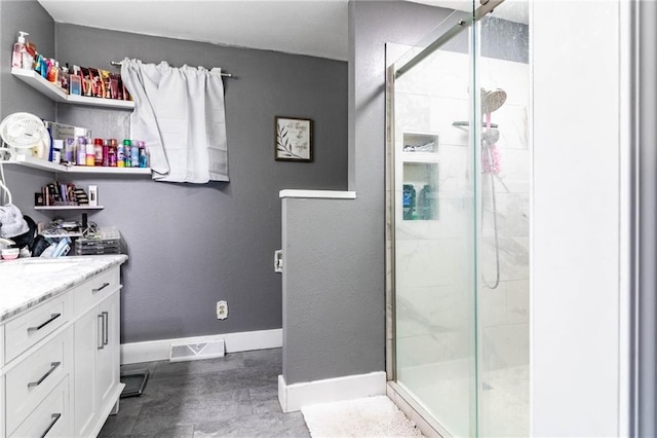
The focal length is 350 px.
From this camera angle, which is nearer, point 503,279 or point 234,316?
point 503,279

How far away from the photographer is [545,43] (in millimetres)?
513

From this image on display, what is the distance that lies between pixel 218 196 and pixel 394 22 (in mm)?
1736

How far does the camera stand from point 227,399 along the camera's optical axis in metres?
2.05

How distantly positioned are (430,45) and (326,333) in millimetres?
1614

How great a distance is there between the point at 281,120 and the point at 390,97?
109 centimetres

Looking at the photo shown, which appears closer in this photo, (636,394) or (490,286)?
(636,394)

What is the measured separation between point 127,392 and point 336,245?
1535mm

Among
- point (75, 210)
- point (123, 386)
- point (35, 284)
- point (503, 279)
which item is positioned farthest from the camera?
point (75, 210)

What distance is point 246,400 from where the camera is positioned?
2043mm

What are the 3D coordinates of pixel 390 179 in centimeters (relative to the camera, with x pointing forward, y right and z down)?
(208, 37, -23)

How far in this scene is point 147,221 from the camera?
2588 mm

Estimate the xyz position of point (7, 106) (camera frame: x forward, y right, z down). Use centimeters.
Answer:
(192, -175, -61)

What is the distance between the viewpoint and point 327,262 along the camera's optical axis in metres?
2.00

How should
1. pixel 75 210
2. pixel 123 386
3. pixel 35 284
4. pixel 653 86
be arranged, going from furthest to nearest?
pixel 75 210 → pixel 123 386 → pixel 35 284 → pixel 653 86

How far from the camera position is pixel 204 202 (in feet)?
8.89

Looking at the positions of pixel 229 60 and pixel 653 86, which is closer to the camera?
pixel 653 86

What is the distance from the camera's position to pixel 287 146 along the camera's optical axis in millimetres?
2891

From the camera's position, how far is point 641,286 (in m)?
0.40

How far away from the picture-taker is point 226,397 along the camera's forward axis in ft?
6.80

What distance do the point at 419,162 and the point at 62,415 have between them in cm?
185

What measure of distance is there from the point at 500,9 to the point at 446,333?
1.42 meters

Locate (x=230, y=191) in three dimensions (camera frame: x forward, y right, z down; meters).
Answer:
(2.77, -0.77, -0.21)
